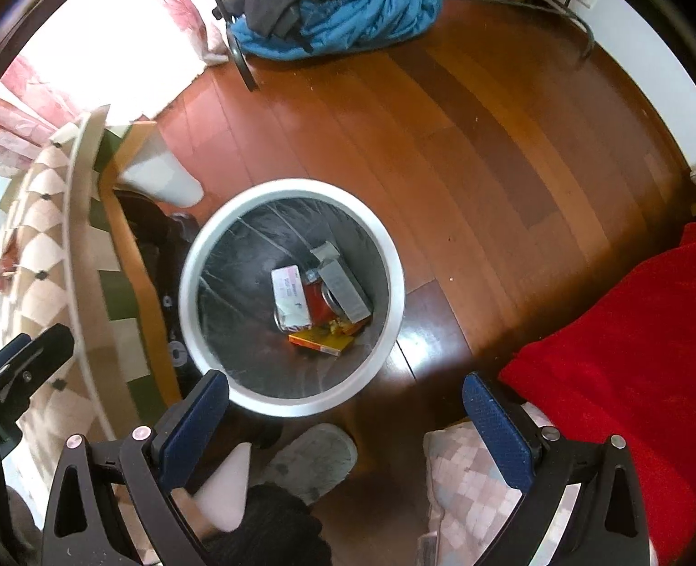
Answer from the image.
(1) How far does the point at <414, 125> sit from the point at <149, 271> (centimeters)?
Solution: Roughly 67.8 centimeters.
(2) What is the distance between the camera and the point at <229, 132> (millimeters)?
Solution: Roughly 632 millimeters.
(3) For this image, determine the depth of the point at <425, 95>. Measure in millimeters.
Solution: Roughly 576 millimeters.
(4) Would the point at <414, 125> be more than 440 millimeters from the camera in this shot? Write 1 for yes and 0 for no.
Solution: 1
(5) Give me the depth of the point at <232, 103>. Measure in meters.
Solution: It's roughly 0.648 meters from the lens.
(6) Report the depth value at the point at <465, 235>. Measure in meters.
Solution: It's roughly 0.528 meters from the lens.
